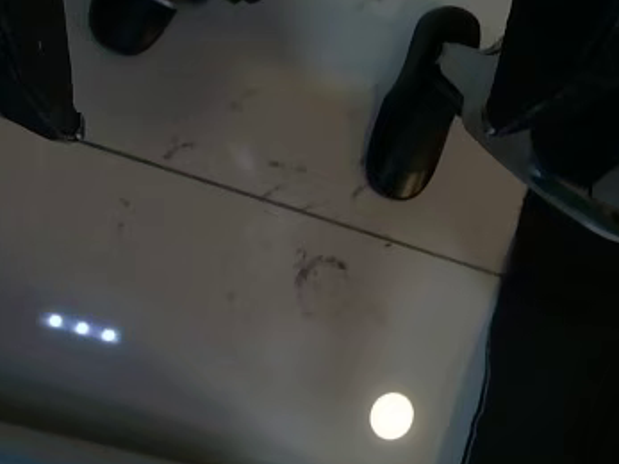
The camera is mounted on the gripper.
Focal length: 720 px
Straight-line distance, the spot at pixel 332,263 to the spot at pixel 115,177?
Options: 0.228 metres | 0.455 metres | 0.114 metres | 0.057 metres
Answer: 0.228 metres
The spot at pixel 443,313 vs the spot at pixel 115,177: is the first one nearer the camera?
Options: No | Yes
Answer: No
How much distance separates the camera from the spot at pixel 411,429?
Options: 0.442 metres | 0.773 metres
Answer: 0.773 metres
the depth at the spot at pixel 127,252?
Options: 0.661 metres | 1.036 metres
Answer: 0.661 metres
So how far away from us is the spot at pixel 332,263 in this picture?
Options: 0.722 metres | 1.077 metres
Answer: 0.722 metres
